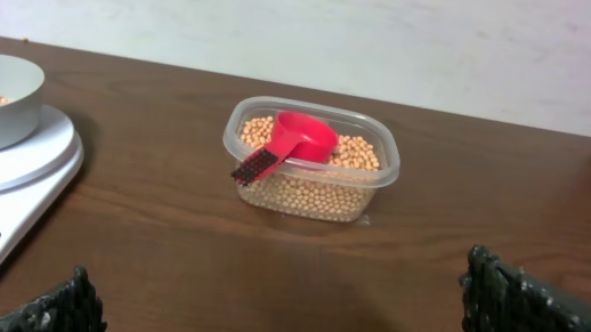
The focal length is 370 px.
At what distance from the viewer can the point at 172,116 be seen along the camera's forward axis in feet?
1.524

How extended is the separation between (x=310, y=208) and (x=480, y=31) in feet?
1.371

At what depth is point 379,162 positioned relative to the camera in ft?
1.189

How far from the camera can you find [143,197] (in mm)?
339

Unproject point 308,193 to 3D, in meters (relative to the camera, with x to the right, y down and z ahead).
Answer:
(0.011, 0.024, 0.329)

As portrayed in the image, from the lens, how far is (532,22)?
1.837ft

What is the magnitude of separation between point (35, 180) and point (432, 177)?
42.2cm

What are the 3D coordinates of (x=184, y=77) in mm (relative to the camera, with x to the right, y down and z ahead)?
(-174, -139, 568)

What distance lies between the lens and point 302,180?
0.318 meters

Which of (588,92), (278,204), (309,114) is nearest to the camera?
(278,204)

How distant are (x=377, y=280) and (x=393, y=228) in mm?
72

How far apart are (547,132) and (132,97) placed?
0.664 m

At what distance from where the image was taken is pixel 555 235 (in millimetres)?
414

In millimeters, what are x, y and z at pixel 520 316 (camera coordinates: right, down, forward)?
(44, 29, 75)

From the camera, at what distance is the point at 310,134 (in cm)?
36.8

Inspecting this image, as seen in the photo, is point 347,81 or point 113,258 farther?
point 347,81

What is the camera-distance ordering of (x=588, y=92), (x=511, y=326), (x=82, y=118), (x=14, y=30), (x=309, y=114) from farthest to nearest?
(x=588, y=92), (x=14, y=30), (x=82, y=118), (x=309, y=114), (x=511, y=326)

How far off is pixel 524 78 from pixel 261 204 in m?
0.501

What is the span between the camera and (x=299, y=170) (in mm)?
303

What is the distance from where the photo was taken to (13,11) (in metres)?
0.546

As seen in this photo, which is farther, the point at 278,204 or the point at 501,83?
the point at 501,83

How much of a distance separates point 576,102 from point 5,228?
782 millimetres

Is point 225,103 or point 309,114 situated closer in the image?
point 309,114
